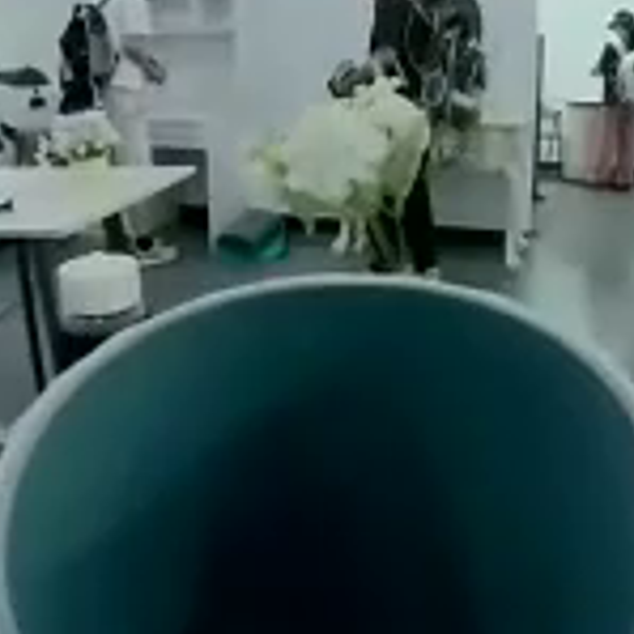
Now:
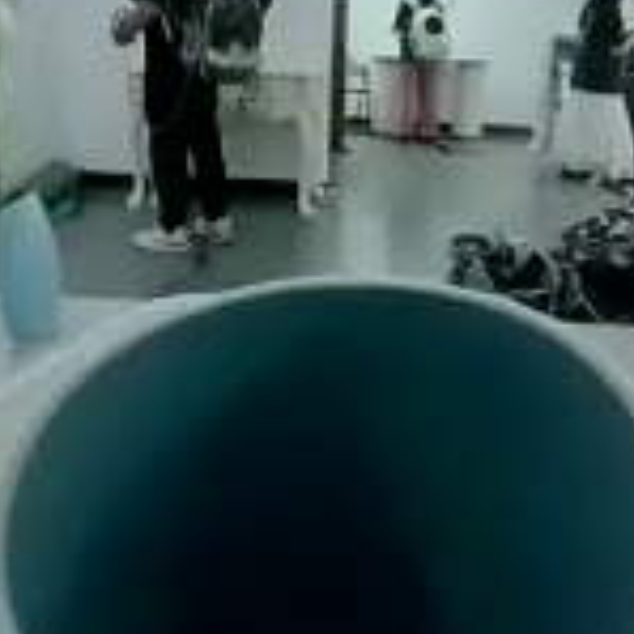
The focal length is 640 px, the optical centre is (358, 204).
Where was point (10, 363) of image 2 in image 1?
hidden
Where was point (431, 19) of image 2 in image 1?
out of view
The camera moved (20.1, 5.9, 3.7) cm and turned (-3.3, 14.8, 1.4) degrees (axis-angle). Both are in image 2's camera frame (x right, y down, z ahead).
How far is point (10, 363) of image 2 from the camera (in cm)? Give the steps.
Same point in image 1: hidden, so can't triangulate
Depth ≈ 46.9 cm
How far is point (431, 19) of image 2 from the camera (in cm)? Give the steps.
Same point in image 1: out of view, so can't triangulate
Depth ≈ 492.9 cm
